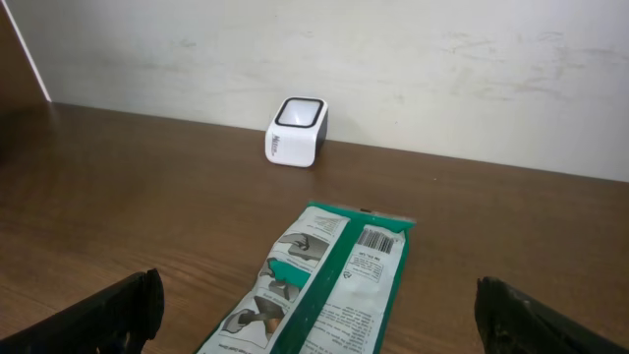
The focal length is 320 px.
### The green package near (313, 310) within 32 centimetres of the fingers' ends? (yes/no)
Yes

